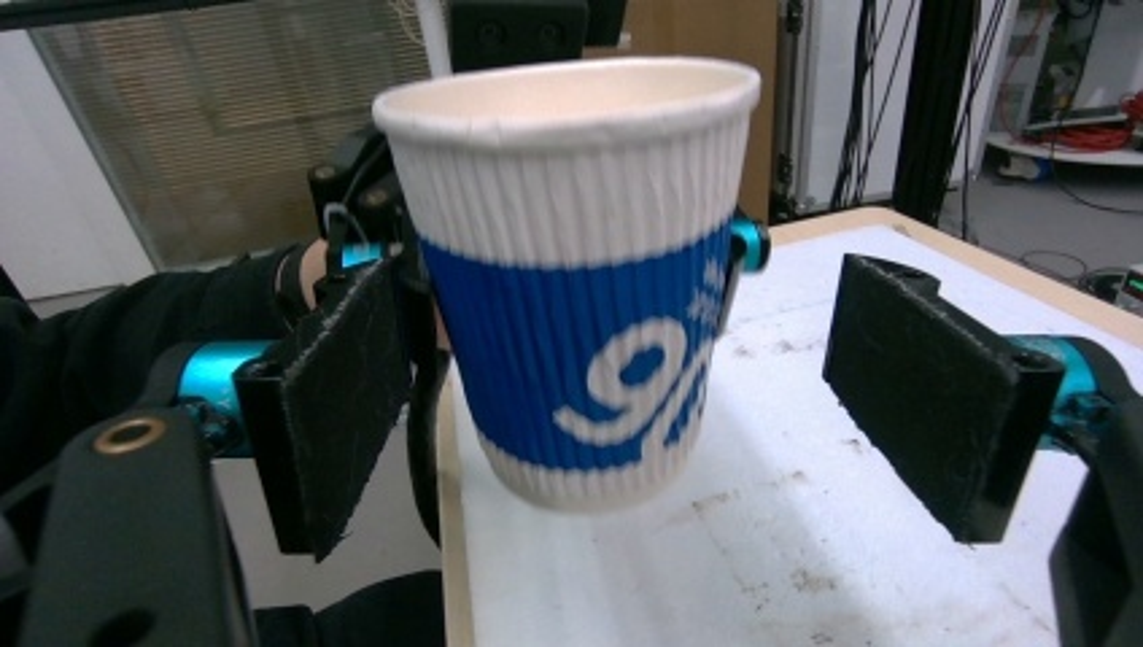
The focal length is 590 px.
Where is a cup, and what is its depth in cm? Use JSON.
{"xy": [570, 160], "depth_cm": 8.7}
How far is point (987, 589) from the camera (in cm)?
29.0
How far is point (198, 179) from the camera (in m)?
2.37
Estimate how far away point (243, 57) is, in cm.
220.7
